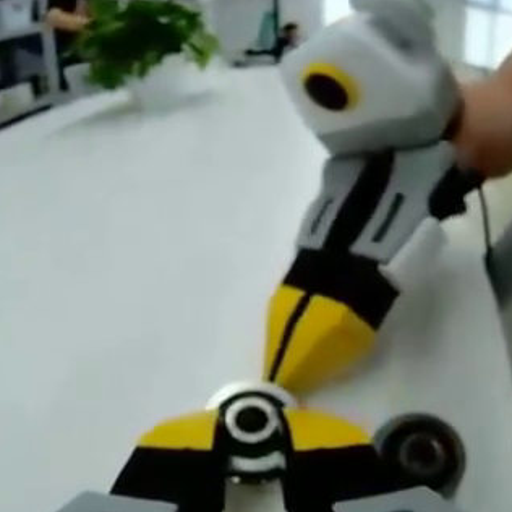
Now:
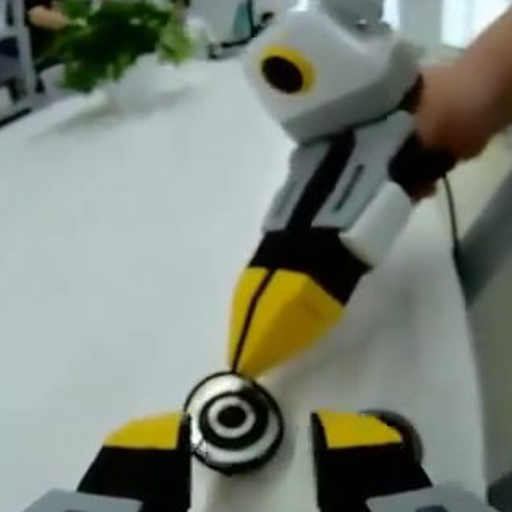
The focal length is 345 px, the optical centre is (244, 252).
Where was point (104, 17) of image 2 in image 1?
[132, 14]
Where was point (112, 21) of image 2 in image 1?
[140, 19]
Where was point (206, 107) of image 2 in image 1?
[232, 111]
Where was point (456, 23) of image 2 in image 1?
[479, 43]
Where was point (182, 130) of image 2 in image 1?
[208, 131]
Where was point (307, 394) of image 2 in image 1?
[340, 402]
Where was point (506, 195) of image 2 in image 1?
out of view
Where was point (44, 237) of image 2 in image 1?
[62, 227]
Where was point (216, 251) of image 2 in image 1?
[244, 251]
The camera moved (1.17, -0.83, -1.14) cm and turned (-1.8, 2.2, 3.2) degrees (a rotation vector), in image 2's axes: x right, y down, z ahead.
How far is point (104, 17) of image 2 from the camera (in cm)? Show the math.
Same point in image 1: (132, 14)
Lens distortion: too large to triangulate
Estimated depth ≈ 57.3 cm
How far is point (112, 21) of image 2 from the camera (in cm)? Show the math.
Same point in image 1: (140, 19)
Lens distortion: too large to triangulate
Estimated depth ≈ 57.1 cm
